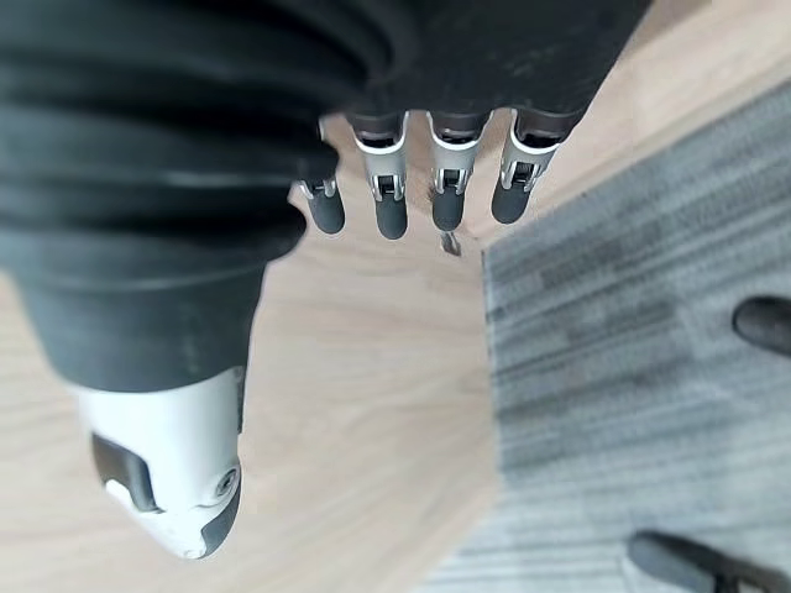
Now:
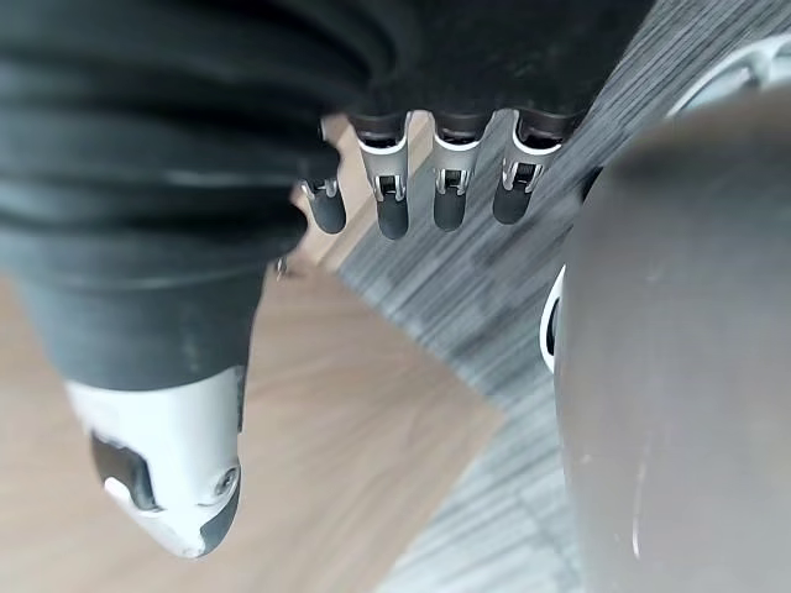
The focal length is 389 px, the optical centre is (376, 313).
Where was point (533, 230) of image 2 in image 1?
[759, 278]
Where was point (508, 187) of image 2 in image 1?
on the gripper
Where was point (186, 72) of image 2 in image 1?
on the gripper
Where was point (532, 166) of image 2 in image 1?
on the gripper
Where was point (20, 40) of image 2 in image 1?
on the gripper
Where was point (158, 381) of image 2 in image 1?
on the gripper
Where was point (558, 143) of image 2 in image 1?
on the gripper
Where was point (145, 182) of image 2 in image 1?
on the gripper
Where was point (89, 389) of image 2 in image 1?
on the gripper
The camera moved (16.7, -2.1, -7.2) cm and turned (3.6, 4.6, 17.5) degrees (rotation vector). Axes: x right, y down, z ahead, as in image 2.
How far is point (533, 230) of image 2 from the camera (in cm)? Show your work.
Same point in image 1: (759, 278)
Lens distortion: small
Without the rotation = (759, 278) rotated by (-3.6, -4.6, -17.5) degrees = (677, 204)
Disparity in x = 677 - 533 = 144 px
Pixels from centre = 677 - 376 = 301 px
Depth = (focal length * move right - pixels from centre * move ahead) / disparity = (389 * 16.7 - 301 * (-7.2)) / 144 = (6496.3 - (-2167.2)) / 144 = 8663.5 / 144 = 60.2 cm
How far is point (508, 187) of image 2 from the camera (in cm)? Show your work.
Same point in image 1: it moves with the camera, so can't triangulate
Estimated depth ≈ 16.1 cm
